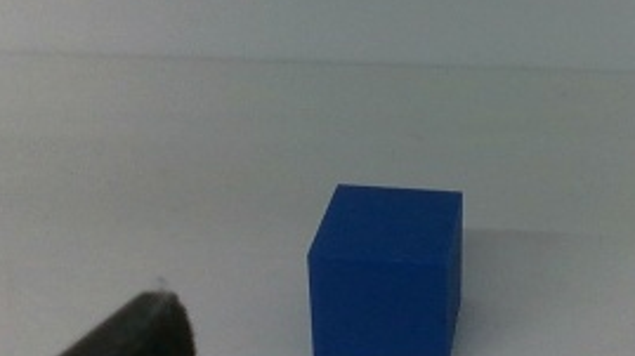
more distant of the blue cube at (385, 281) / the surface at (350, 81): the surface at (350, 81)
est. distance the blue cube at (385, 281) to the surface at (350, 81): 274 mm
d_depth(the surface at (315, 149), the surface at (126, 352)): 461 mm
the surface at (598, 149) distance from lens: 551 mm
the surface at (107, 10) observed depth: 671 mm
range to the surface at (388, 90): 625 mm
